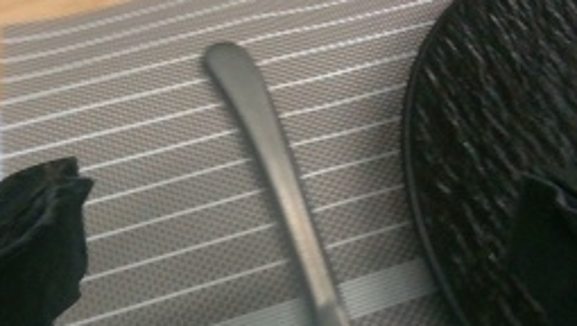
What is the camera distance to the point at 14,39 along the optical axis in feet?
0.655

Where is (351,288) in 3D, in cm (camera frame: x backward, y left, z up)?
(-15.2, -1.9, -3.8)

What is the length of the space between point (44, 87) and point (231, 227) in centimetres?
9.4

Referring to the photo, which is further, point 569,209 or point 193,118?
point 193,118

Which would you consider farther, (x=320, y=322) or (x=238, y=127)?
(x=238, y=127)

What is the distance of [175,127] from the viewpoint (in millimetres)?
176

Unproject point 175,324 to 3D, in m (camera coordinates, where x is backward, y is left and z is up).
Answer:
(-0.143, 0.034, -0.048)

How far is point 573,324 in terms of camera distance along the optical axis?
0.266ft

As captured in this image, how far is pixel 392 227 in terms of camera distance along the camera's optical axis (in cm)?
16.2

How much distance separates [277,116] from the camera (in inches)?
7.11

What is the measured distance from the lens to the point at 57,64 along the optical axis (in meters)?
0.190

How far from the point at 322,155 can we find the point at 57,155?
0.093 m

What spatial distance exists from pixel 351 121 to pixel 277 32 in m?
0.051

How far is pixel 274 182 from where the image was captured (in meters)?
0.167

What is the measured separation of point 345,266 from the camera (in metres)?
0.155

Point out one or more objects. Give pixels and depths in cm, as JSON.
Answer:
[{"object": "knife", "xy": [297, 220], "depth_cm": 16.1}]

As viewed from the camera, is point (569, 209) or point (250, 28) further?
point (250, 28)

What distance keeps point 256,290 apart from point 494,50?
0.380 ft
